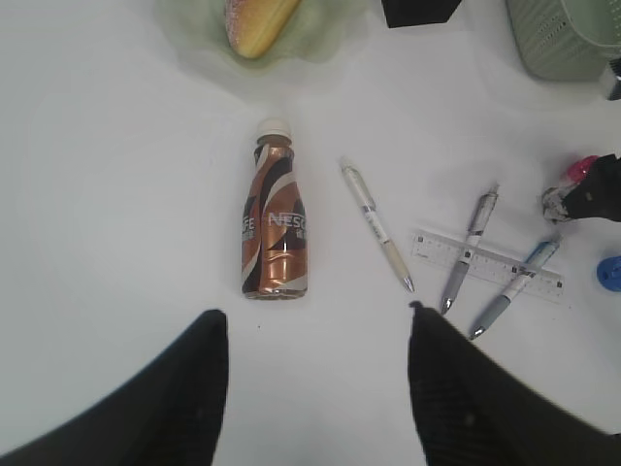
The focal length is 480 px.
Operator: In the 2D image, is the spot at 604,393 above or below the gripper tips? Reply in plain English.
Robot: In the 2D image, the spot at 604,393 is below the gripper tips.
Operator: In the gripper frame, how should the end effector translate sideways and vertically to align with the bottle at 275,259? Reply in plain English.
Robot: The gripper should go 34mm to the left and 101mm down.
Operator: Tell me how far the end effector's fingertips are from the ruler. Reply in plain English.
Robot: It measures 380mm.
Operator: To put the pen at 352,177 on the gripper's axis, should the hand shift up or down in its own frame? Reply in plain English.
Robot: In the gripper's own frame, pointing straight at the pen at 352,177 requires the gripper to move down.
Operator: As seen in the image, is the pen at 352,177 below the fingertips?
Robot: No.
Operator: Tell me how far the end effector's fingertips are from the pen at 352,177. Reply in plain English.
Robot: It measures 361mm.
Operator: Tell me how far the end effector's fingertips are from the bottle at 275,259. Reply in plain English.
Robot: It measures 275mm.
